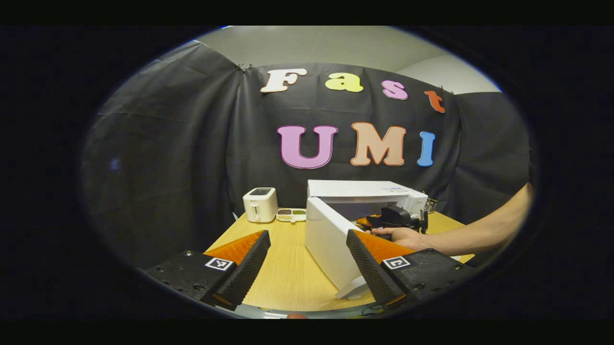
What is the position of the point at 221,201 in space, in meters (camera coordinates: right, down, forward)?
(-0.500, 0.179, 0.775)

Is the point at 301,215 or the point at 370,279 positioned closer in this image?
the point at 370,279

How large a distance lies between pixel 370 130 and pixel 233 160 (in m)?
0.790

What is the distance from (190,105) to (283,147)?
554 mm

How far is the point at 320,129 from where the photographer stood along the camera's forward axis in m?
0.773

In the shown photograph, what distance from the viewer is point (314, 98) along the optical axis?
738 mm

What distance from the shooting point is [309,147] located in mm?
791

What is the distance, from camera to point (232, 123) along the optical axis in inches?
29.04

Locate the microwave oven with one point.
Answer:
[365, 201]

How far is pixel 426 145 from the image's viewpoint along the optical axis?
0.781 m

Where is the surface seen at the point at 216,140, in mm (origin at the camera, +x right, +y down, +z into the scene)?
(-485, -206, 685)

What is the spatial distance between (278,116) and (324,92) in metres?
0.297

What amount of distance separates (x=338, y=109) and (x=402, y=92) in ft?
1.677

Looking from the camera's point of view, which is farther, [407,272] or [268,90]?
[268,90]

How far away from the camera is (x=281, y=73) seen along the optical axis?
2.288 feet

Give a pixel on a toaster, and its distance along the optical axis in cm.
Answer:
(260, 204), 63.7 cm

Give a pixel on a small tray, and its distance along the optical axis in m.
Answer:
[291,214], 0.787 m

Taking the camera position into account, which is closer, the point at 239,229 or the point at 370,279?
the point at 370,279

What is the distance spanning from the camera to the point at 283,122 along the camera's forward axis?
0.760 meters

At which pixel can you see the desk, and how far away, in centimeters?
[283,268], 38.6 centimeters

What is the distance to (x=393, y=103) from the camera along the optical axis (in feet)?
2.453
